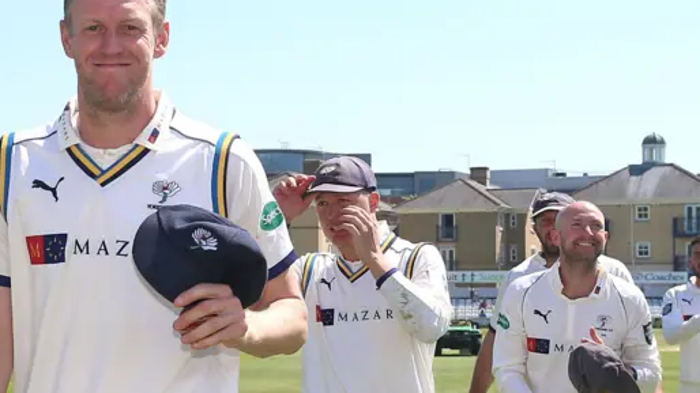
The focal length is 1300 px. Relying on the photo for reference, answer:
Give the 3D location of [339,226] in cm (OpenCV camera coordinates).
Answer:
(-5, 14, 628)

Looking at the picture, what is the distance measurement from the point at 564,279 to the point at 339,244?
1213 millimetres

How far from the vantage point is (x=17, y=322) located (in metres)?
3.54

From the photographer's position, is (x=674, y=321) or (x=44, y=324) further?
(x=674, y=321)

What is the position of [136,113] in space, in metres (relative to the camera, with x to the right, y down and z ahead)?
(-0.57, -0.22, 3.53)

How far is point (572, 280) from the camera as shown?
22.1ft

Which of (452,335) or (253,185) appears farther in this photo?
(452,335)

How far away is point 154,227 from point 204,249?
16cm

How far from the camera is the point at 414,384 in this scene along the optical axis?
6.30m

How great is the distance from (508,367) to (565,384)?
360 millimetres

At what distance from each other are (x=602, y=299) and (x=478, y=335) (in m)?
30.8

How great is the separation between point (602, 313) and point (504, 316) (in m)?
0.59

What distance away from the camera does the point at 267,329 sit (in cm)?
335

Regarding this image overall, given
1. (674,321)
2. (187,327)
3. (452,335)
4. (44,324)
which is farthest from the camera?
(452,335)

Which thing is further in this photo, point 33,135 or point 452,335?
point 452,335

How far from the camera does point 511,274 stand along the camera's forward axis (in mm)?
8804

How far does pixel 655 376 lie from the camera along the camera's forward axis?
654 cm

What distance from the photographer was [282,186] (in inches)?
235

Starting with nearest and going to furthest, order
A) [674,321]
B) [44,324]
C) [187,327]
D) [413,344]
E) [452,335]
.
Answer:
[187,327], [44,324], [413,344], [674,321], [452,335]

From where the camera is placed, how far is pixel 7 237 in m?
3.57

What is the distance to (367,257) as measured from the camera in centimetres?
611

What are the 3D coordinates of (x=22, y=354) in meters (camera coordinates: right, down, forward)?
(-0.89, 0.43, 3.54)

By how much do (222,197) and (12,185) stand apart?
0.57 m
